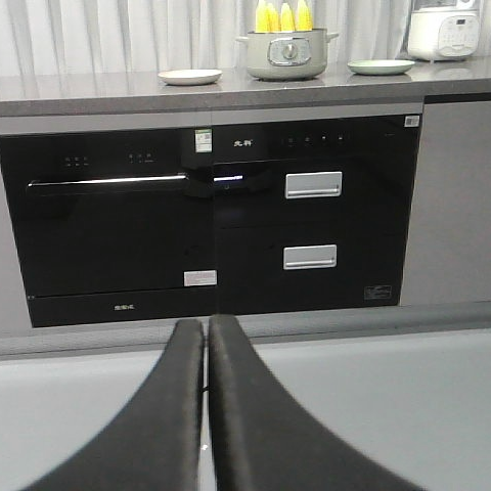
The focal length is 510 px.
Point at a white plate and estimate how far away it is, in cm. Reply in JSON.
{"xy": [191, 77], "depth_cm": 144.6}
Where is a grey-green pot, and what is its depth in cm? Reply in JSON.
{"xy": [286, 53], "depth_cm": 141.1}
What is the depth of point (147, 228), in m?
1.485
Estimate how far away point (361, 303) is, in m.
1.644
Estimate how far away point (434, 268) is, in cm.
160.0
